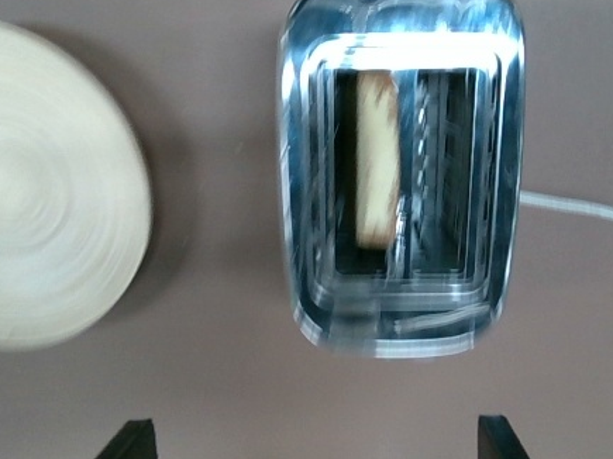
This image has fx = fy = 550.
- pixel (509, 113)-the plate near (6, 178) closer to camera: pixel (509, 113)
- pixel (151, 289)-pixel (244, 33) closer to camera: pixel (244, 33)
- pixel (302, 356)-pixel (16, 41) closer to camera: pixel (16, 41)
- distance camera to pixel (50, 263): 557 mm
- measured distance the plate near (6, 178) to pixel (151, 289): 172 mm
- camera-to-pixel (524, 318) distance: 554 mm
